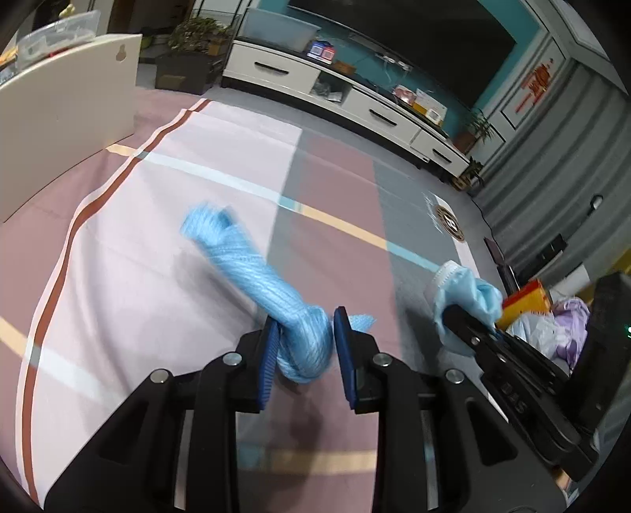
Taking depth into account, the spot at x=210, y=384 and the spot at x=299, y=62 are 1.664 m apart.
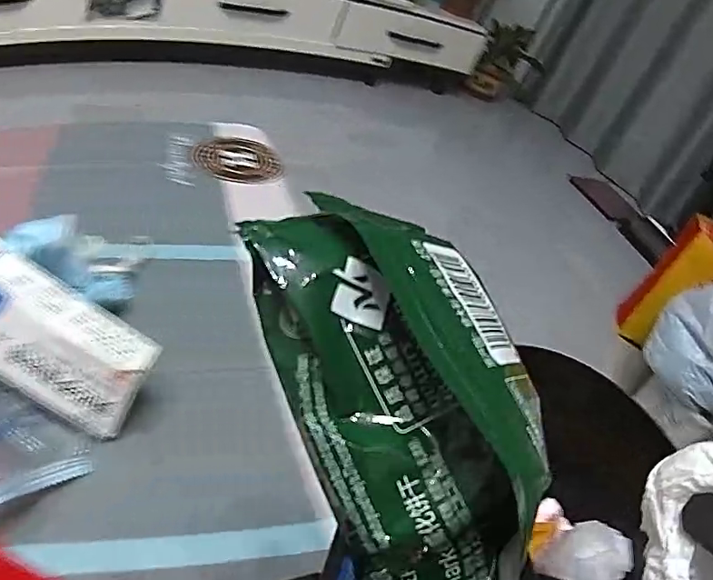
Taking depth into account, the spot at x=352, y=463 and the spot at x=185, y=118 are 1.509 m apart.
